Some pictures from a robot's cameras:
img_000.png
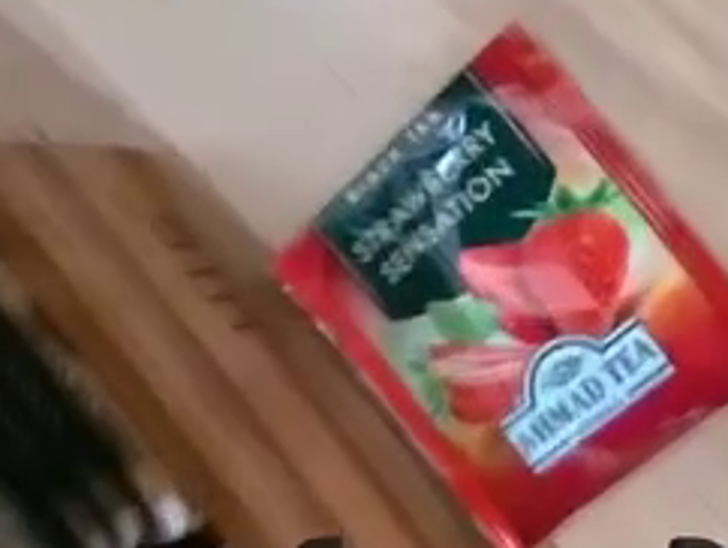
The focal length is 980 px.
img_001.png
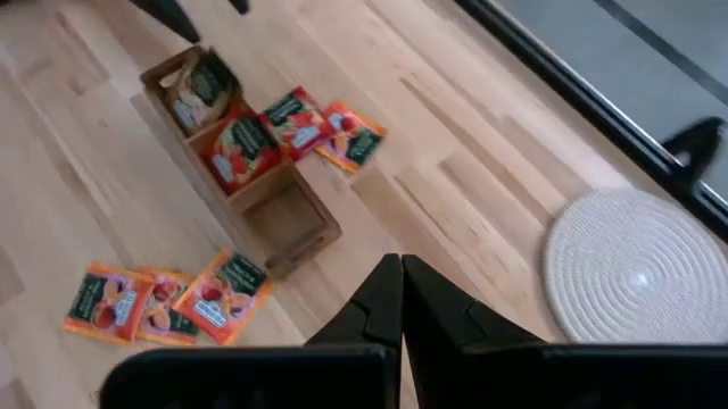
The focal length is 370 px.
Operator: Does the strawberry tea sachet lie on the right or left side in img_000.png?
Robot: right
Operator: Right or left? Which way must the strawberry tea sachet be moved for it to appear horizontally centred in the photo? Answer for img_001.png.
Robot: right
